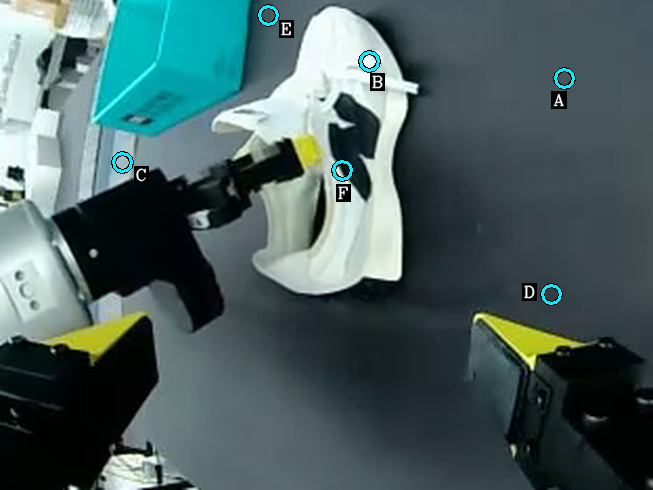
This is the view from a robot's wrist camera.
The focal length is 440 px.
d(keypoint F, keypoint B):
106 millimetres
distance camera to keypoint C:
1021 millimetres
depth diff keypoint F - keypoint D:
63 millimetres
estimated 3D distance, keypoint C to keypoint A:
1022 millimetres
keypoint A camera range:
283 millimetres
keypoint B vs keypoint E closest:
Keypoint B
